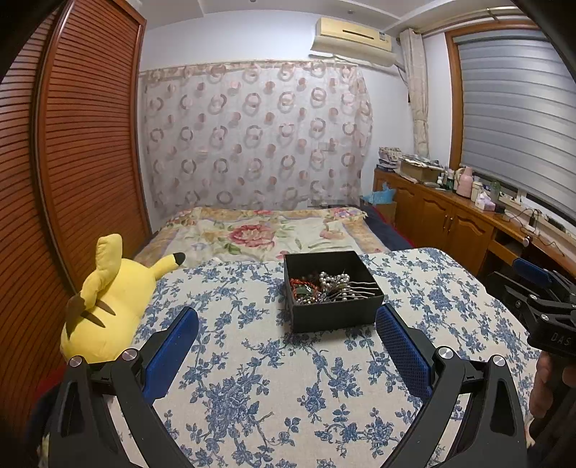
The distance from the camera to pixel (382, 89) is 1.8 meters.
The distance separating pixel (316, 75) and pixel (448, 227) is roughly 1.8 meters.
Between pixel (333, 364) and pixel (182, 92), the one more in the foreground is pixel (333, 364).
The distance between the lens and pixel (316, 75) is 1.7 meters.
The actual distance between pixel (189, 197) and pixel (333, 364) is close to 2.2 meters.
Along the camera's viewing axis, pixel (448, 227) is 1.3 meters out.
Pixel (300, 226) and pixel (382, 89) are 1.9 meters apart.
